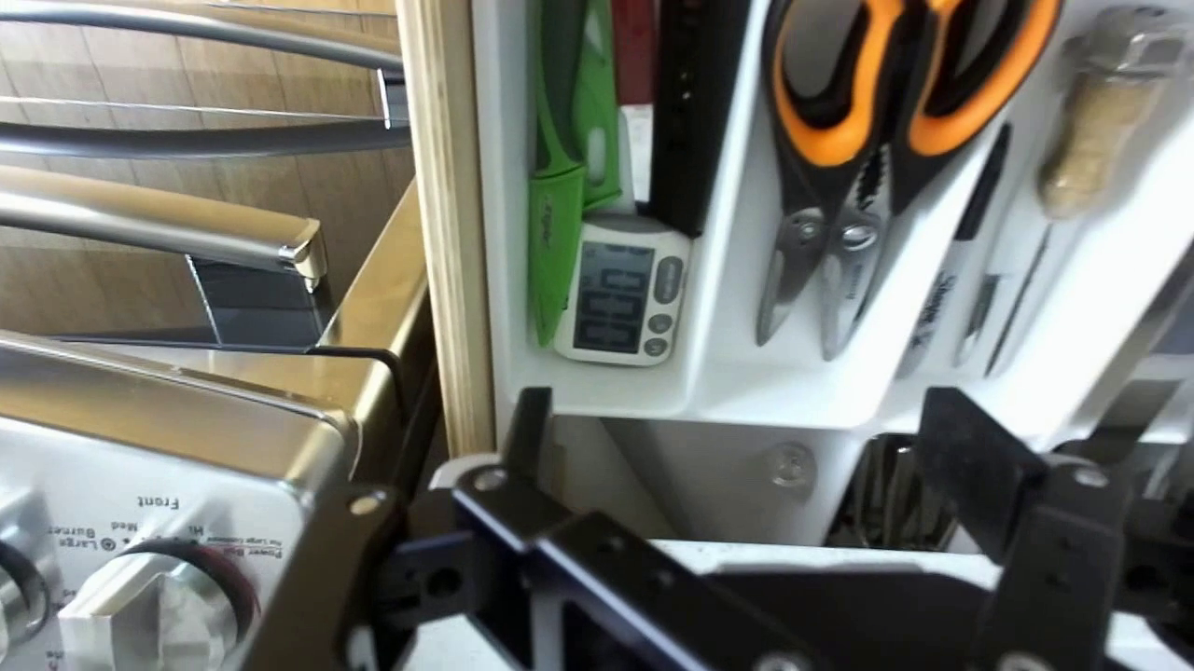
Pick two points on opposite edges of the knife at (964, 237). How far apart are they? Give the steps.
True size ≈ 13.2 cm
Endpoints: (905, 376), (1011, 130)
Size in the image = √((1011 - 905)² + (376 - 130)²) = 268 px
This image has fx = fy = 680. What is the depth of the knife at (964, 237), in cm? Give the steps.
Depth = focal length · true size / size in the image = 680 · 13.2 / 268 = 33.5 cm
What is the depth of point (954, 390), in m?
0.149
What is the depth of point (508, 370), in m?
0.321
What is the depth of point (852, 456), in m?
0.367
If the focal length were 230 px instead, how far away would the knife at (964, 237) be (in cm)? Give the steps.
Depth = focal length · true size / size in the image = 230 · 13.2 / 268 = 11.3 cm
